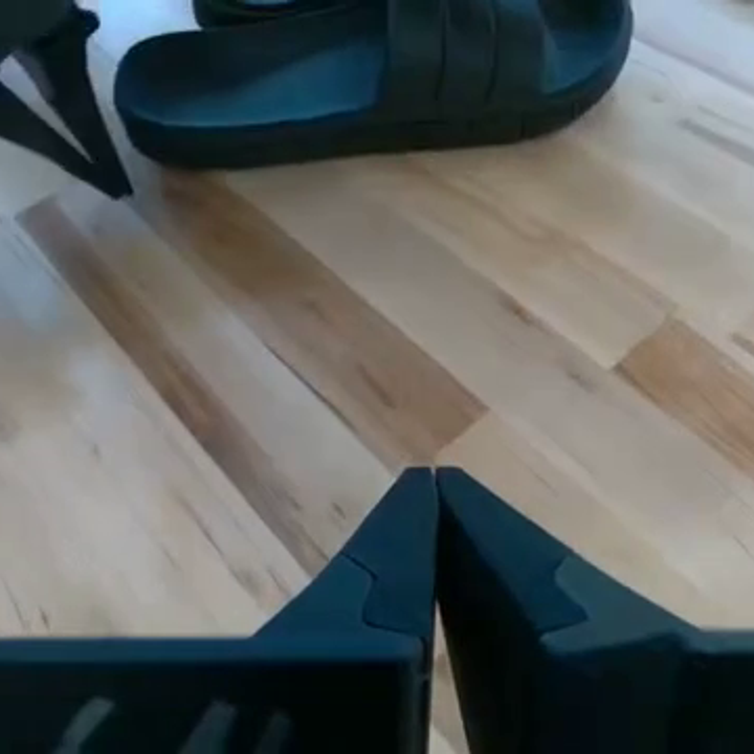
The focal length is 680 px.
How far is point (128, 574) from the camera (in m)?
0.224
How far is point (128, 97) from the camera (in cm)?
32.1
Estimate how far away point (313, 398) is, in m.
0.256
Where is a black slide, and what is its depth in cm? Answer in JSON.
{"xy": [392, 74], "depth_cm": 29.5}
